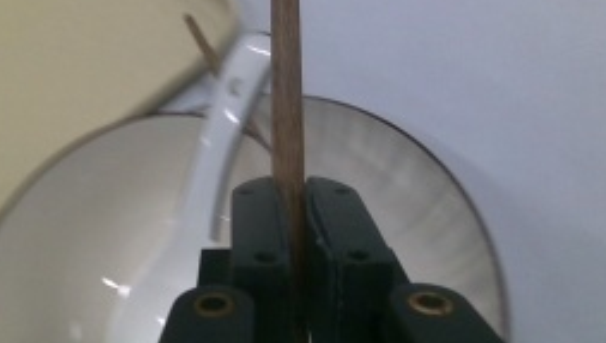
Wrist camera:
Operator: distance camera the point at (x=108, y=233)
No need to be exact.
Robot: It's about 188 millimetres away.
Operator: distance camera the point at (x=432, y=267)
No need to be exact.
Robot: It's about 191 millimetres away.
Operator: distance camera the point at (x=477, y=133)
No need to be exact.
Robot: It's about 236 millimetres away.
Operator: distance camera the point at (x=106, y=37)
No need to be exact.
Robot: It's about 311 millimetres away.
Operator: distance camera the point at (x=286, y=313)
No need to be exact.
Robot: It's about 78 millimetres away.
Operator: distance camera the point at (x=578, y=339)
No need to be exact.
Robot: It's about 188 millimetres away.
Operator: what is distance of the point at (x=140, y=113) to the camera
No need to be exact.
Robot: 267 millimetres from the camera.
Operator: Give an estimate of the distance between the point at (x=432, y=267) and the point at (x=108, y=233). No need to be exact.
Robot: ~119 millimetres
